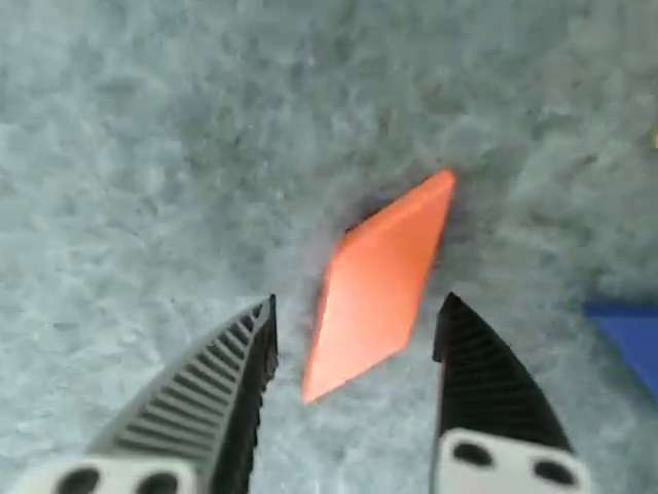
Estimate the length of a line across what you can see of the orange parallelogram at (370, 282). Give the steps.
Real size ≈ 2.5 cm
Edge pixels: (326, 269), (422, 299)
Size in the image = √((422 − 326)² + (299 − 269)²) = 101 px
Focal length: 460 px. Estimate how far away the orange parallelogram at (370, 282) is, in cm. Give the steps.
Distance = focal length × real size / size in the image = 460 × 2.5 / 101 = 11.4 cm
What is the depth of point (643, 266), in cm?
12.5
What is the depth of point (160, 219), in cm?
11.7
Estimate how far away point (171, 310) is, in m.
0.13
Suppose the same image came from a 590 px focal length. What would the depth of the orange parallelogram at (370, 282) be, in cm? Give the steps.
Distance = focal length × real size / size in the image = 590 × 2.5 / 101 = 14.6 cm
